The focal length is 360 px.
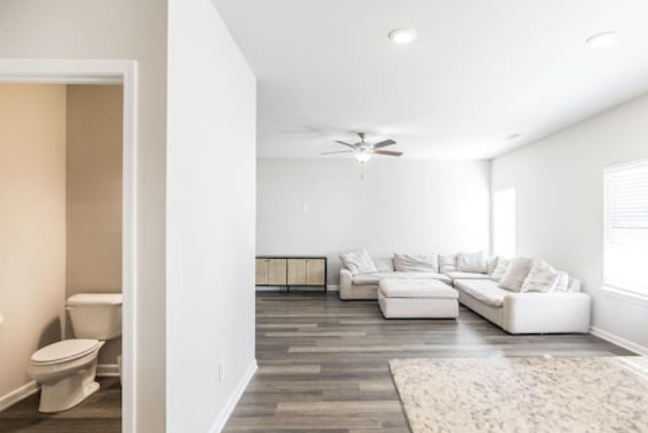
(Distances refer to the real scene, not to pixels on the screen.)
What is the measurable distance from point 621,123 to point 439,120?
1966 mm

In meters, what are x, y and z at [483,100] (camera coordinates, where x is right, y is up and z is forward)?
(1.71, 1.23, 3.73)

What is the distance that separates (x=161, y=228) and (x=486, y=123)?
14.0 feet

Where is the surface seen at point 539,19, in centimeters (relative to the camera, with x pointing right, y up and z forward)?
(136, 124, 219)

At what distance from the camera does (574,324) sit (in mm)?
4125

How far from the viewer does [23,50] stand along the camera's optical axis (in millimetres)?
1752

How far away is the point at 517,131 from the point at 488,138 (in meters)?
0.51

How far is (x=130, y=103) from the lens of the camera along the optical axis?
5.58 feet

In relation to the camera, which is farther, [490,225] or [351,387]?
[490,225]

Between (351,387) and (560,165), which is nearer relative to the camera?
(351,387)

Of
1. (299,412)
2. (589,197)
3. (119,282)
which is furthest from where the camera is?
(589,197)

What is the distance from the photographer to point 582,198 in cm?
434

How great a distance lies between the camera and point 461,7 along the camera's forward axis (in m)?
2.13

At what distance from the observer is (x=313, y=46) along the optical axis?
2.71 m

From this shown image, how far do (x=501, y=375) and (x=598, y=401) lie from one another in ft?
0.79

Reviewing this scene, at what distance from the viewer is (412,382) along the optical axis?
102 cm

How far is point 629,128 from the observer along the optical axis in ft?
11.7

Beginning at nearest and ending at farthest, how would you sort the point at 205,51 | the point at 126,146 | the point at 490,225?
1. the point at 126,146
2. the point at 205,51
3. the point at 490,225

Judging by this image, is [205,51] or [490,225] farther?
[490,225]

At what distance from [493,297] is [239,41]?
4156 mm

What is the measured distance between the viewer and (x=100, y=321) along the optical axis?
2.97m

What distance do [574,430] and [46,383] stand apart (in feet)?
10.4

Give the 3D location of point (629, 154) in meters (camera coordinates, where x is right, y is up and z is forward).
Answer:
(3.24, 0.66, 3.58)
